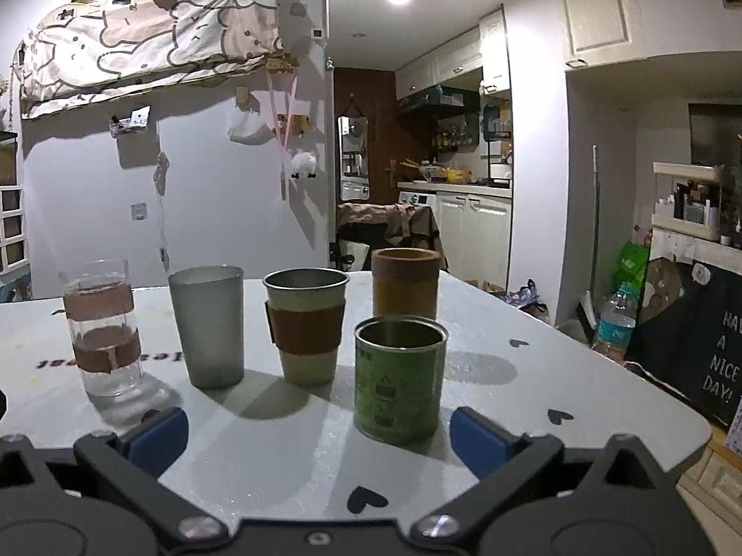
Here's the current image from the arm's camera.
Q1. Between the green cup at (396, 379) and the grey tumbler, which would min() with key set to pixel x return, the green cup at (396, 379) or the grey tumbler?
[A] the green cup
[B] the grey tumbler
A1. B

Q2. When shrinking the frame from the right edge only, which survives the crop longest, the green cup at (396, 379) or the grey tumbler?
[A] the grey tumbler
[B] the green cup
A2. A

